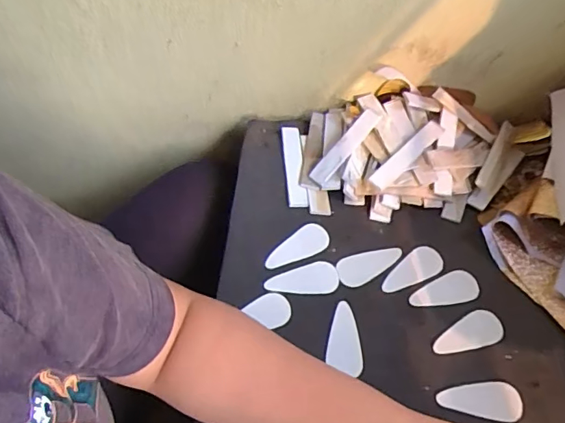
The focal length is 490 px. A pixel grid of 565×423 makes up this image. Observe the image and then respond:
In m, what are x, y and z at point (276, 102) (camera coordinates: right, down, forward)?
(-0.007, -0.131, 0.583)

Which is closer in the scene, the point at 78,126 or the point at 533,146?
the point at 533,146

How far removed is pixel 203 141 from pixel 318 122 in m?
0.165

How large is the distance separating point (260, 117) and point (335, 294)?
252mm

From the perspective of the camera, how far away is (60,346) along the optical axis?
0.285 metres

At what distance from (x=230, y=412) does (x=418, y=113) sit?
36.8 centimetres

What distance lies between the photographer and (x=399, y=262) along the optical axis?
0.487 meters

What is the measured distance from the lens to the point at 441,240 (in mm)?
501

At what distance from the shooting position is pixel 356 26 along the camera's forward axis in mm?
497

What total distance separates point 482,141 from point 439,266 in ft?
0.549

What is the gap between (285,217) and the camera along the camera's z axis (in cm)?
50.6

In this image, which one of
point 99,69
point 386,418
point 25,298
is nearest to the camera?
point 25,298

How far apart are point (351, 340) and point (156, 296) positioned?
18.7cm

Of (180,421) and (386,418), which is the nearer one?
(386,418)

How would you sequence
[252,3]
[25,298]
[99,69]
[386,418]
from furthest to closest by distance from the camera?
[99,69] > [252,3] > [386,418] > [25,298]

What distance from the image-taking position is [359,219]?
1.691ft

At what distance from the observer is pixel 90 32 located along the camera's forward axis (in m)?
0.516

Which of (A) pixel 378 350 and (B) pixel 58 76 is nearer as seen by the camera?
(A) pixel 378 350

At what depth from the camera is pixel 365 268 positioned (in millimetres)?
482

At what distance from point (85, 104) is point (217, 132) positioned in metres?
0.165

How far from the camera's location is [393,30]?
0.497 m

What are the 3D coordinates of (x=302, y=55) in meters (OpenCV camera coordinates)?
(0.022, -0.170, 0.531)

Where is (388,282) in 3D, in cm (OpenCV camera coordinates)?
(10.3, 6.9, 47.3)
